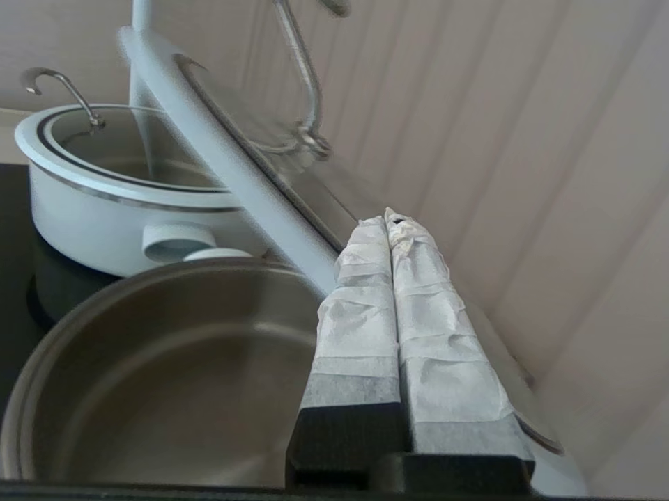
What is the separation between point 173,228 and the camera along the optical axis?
0.490 meters

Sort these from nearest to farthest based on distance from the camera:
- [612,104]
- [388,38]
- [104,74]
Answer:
[612,104]
[388,38]
[104,74]

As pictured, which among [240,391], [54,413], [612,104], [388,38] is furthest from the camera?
[388,38]

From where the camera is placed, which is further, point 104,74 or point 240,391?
point 104,74

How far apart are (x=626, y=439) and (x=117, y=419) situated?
396 mm

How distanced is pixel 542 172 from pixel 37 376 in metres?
0.409

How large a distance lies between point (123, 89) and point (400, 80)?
626 millimetres

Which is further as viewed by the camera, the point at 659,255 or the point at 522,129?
the point at 522,129

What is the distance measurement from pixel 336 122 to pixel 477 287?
0.354 metres

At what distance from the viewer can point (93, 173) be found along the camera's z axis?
48.7 centimetres

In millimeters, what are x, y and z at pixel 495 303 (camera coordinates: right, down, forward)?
(160, 53, 440)

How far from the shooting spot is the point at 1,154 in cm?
73.9

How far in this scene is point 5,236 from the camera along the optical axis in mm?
557

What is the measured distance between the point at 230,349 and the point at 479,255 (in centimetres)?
26.3

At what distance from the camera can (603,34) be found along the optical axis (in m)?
0.345

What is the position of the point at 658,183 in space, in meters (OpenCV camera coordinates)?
(0.235, -0.049, 0.314)

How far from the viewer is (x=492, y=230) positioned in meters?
0.442

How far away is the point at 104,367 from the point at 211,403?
0.298 feet

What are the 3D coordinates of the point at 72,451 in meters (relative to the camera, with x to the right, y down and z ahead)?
(-0.182, 0.140, 0.317)

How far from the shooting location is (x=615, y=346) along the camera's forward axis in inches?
13.45

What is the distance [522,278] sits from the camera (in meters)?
0.413

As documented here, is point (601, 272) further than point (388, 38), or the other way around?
point (388, 38)

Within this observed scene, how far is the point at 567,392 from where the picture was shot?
37.6 cm
